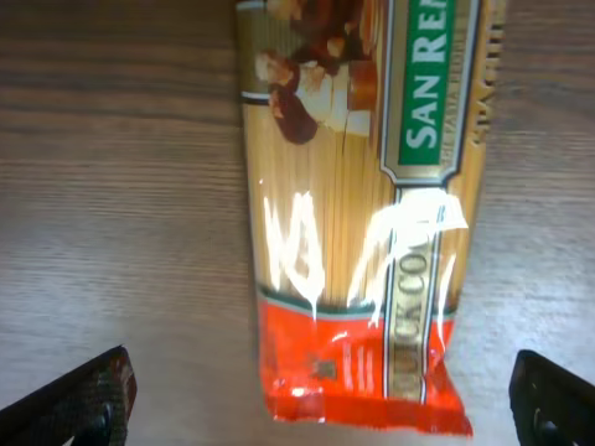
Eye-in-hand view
What depth does the camera see the point at (57, 146) at?
1: 180 mm
2: 88 mm
3: 126 mm
Answer: 1
What depth does the camera see the point at (586, 29) at?
1: 129 mm
2: 269 mm
Answer: 1
What depth does the camera see the point at (425, 57) at?
1: 189 mm
2: 113 mm
Answer: 2
What depth does the camera see the point at (222, 264) at?
1: 93 mm
2: 132 mm
3: 188 mm
Answer: 3
What depth does the camera see the point at (150, 130) at?
1: 170 mm
2: 78 mm
3: 36 mm
Answer: 1
What depth does the camera see the point at (32, 319) at?
1: 405 mm
2: 120 mm
3: 65 mm
4: 220 mm
Answer: 4
Please report the distance between the lens and the point at (215, 175).
1: 245 mm
2: 348 mm
3: 121 mm
4: 172 mm
Answer: 4
